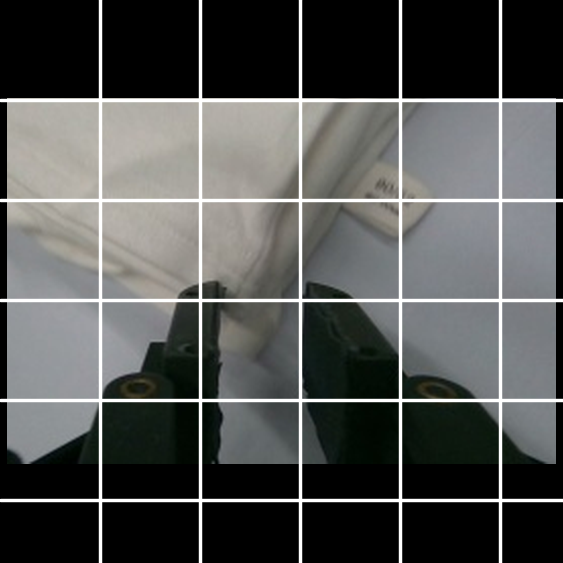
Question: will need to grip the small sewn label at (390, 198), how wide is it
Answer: roughly 2.1 cm

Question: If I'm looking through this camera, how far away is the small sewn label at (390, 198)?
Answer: roughly 13.7 cm

